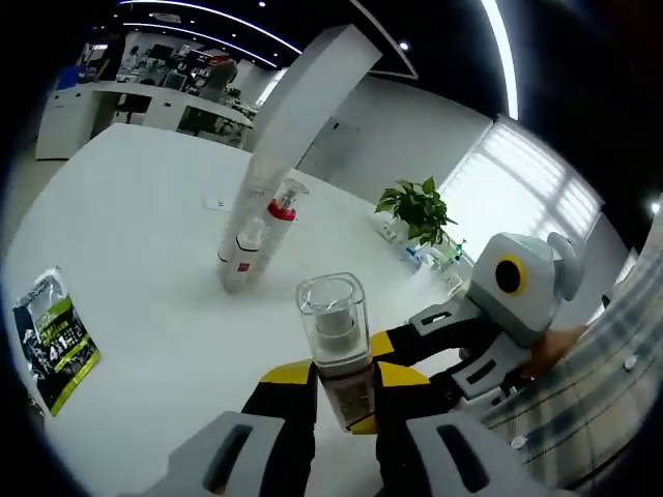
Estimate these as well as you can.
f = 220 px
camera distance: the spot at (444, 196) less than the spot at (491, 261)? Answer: no
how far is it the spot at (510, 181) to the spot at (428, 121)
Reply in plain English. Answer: The distance separating the spot at (510, 181) and the spot at (428, 121) is roughly 1.300m.
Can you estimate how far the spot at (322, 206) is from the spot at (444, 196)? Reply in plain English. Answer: The estimated distance from the spot at (322, 206) to the spot at (444, 196) is 1.960m.
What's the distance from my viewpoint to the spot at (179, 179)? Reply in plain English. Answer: From where the picture was taken, the spot at (179, 179) is about 0.395m away.
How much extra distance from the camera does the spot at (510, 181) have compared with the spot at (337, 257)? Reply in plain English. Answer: Relative to the spot at (337, 257), the spot at (510, 181) is further back by 1.170m.
